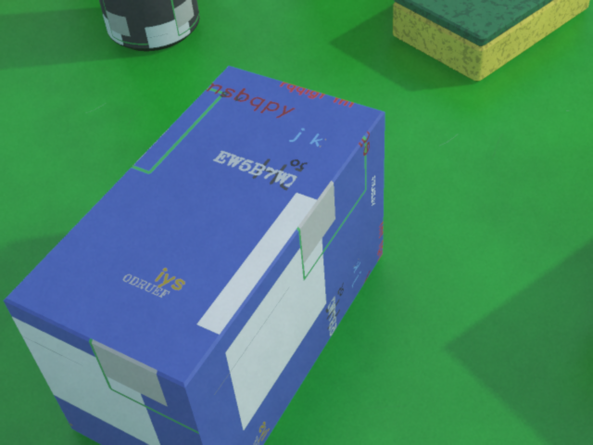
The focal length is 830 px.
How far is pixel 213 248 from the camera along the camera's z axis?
253mm

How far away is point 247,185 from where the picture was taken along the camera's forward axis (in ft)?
0.89

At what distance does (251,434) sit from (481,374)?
0.295 ft

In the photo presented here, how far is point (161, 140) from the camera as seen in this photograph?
0.947ft

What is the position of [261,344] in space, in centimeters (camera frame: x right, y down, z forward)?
(-1.1, 3.8, 26.0)

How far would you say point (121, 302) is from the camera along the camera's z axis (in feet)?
0.79

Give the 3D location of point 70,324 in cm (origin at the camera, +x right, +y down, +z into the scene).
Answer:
(-6.5, 2.9, 23.7)

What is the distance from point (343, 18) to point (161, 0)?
0.340 feet

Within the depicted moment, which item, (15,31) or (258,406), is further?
(15,31)

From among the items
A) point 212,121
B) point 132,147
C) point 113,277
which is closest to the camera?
point 113,277

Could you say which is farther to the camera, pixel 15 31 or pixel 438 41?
pixel 15 31

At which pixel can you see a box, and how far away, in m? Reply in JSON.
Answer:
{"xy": [211, 268], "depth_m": 0.248}

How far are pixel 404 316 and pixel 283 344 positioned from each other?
6.9 centimetres

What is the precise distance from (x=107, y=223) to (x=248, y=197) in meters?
0.05

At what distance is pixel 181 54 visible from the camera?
1.499 ft

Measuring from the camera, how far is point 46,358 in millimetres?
262

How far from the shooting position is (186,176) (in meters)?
0.28

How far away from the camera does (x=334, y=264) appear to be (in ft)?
0.97
